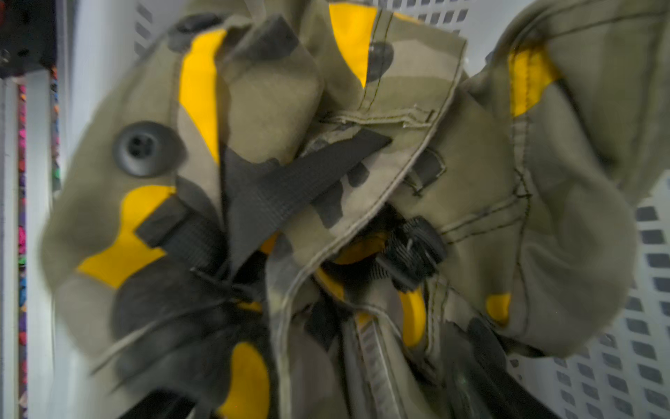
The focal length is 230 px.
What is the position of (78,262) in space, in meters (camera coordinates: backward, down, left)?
(-0.072, 0.017, 0.080)

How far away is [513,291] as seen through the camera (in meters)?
0.099

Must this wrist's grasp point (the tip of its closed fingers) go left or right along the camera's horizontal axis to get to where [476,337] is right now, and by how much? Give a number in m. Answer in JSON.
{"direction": "right", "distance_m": 0.059}

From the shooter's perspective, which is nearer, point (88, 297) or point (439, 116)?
point (88, 297)

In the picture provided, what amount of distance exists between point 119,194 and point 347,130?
0.294 ft

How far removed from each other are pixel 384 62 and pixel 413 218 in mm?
75

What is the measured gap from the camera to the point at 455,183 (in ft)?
0.327

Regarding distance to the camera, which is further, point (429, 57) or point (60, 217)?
point (429, 57)

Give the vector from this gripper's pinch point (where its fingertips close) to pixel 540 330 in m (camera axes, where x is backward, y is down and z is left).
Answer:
(-0.002, -0.001, -0.084)

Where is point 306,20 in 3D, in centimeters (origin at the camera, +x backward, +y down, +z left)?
(-12.4, -9.0, 1.7)

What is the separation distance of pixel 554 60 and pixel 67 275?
0.575ft

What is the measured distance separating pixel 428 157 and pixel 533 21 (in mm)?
59

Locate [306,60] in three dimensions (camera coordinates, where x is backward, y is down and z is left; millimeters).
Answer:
(-108, -61, 14)

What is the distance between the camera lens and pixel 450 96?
10.2 cm

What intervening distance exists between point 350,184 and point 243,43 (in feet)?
0.231

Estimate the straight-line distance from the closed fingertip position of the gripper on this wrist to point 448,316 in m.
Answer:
0.048

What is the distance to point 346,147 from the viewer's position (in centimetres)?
9.4

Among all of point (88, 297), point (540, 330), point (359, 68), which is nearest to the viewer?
point (88, 297)

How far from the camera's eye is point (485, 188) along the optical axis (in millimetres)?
98

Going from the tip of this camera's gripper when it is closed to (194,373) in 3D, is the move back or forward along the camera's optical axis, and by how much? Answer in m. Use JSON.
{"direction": "back", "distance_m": 0.031}

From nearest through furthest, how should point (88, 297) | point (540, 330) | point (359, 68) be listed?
1. point (88, 297)
2. point (540, 330)
3. point (359, 68)

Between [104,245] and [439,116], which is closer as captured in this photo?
[104,245]

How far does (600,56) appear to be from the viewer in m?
0.073

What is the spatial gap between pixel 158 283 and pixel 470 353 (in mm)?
97

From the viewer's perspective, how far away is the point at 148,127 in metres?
0.085

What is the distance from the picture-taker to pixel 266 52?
0.099m

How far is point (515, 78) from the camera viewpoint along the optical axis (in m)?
0.103
